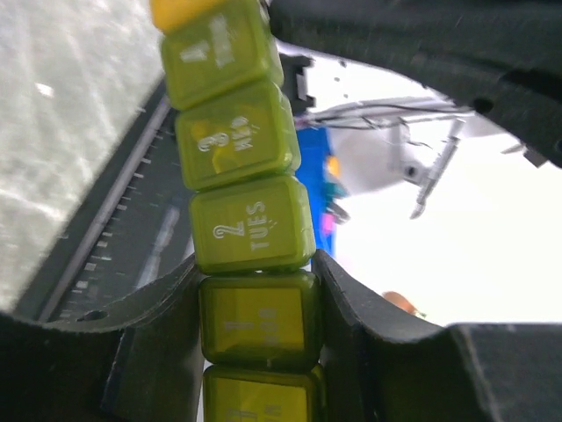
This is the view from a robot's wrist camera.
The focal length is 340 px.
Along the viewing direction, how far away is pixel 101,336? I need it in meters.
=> 0.05 m
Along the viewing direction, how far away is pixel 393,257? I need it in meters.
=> 1.10 m
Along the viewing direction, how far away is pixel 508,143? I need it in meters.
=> 0.93 m
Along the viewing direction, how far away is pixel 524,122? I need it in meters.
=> 0.12 m
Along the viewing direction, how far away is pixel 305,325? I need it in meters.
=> 0.10 m
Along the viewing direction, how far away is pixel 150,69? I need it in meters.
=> 0.38 m
